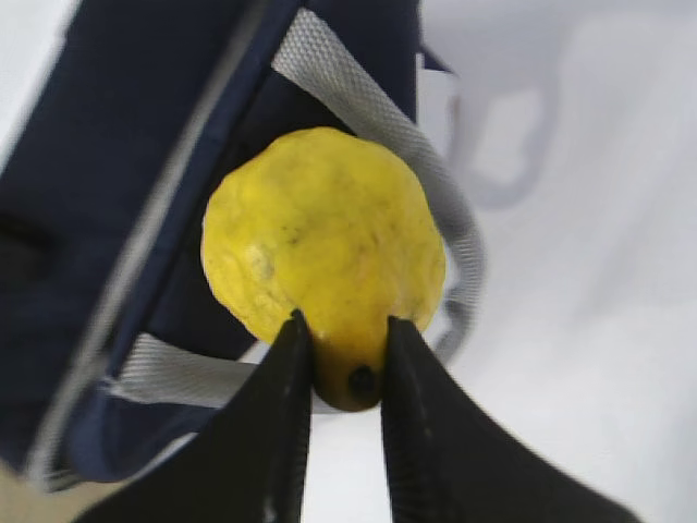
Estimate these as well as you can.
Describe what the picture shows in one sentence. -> A dark two-fingered gripper is at a yellow, fruit-like object resting on a navy fabric item with grey straps, on a white surface.
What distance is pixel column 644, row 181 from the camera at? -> 30.4 cm
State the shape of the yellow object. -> Rounded, with a narrower end
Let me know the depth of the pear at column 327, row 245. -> 11.8 cm
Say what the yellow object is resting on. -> It is on a navy fabric item with grey trim.
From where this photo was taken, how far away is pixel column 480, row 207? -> 33.6 cm
